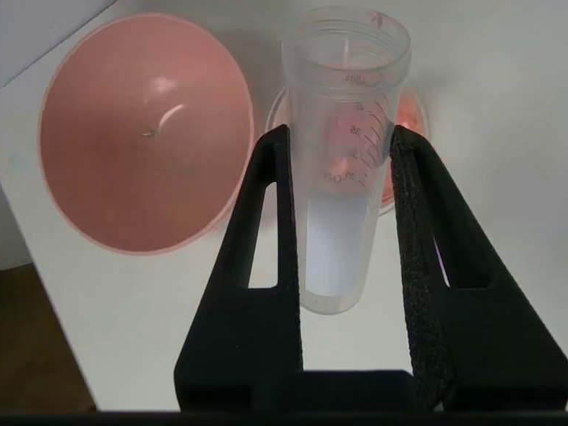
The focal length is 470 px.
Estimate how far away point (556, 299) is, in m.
0.297
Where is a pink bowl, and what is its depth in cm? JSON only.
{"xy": [148, 114], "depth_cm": 35.8}
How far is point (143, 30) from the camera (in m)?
0.305
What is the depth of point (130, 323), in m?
0.375
